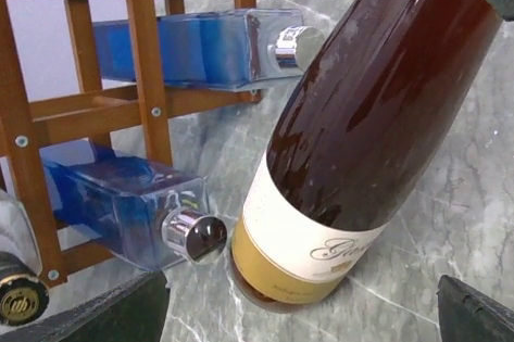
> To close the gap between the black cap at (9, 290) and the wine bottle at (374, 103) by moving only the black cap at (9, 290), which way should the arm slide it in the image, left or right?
right
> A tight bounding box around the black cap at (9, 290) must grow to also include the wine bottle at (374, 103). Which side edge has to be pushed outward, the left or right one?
right
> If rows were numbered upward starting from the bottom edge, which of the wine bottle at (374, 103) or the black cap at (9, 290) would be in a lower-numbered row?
the black cap
